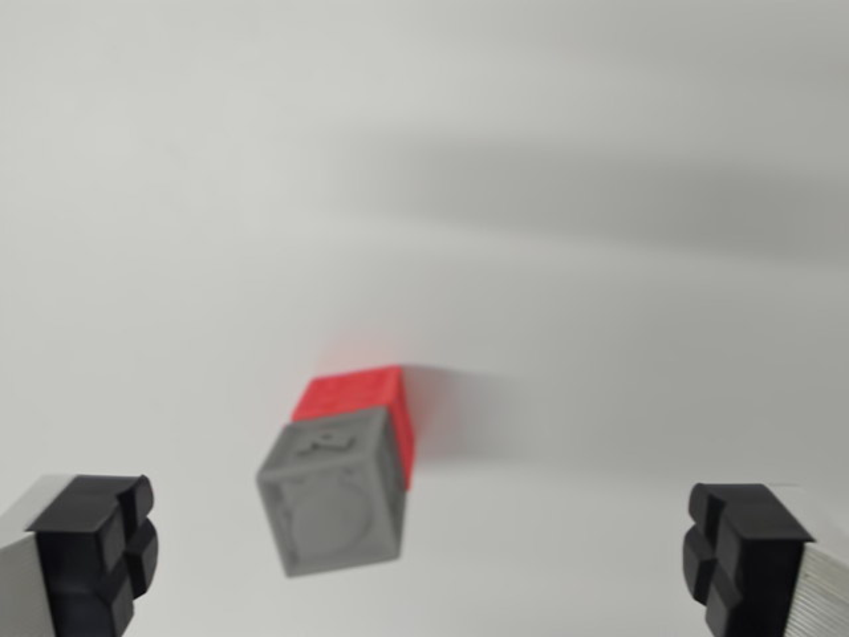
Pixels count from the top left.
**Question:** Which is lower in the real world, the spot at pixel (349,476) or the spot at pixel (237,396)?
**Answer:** The spot at pixel (237,396) is lower.

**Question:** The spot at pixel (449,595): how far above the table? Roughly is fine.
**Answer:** It's 0 centimetres up.

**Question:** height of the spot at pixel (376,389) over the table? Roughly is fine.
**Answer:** Its height is 3 centimetres.

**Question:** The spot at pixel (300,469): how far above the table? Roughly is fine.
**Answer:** It's 10 centimetres up.

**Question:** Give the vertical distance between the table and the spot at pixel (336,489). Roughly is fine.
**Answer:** It's 11 centimetres up.

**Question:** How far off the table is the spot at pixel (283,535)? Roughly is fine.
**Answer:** It's 11 centimetres up.

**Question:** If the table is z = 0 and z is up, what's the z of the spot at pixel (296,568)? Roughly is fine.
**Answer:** It's 11 centimetres up.

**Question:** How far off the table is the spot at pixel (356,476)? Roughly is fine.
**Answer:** It's 10 centimetres up.

